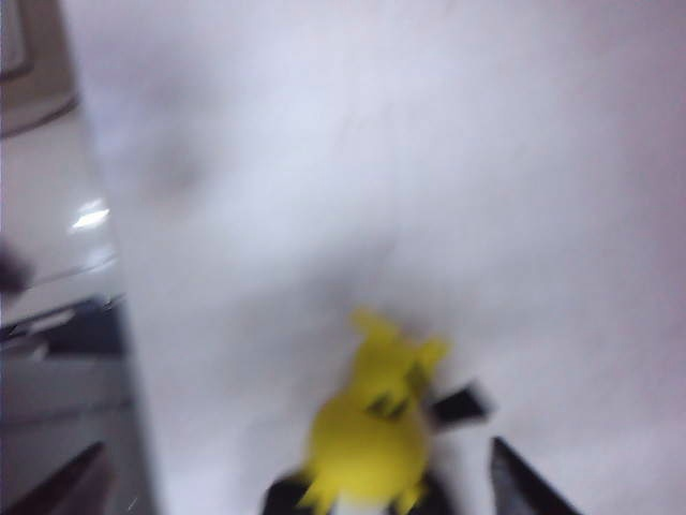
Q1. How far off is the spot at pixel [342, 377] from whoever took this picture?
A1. 15.8cm

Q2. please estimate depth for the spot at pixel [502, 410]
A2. 15.4cm

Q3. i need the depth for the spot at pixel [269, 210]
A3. 16.7cm

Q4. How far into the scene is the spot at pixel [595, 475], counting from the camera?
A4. 15.0cm

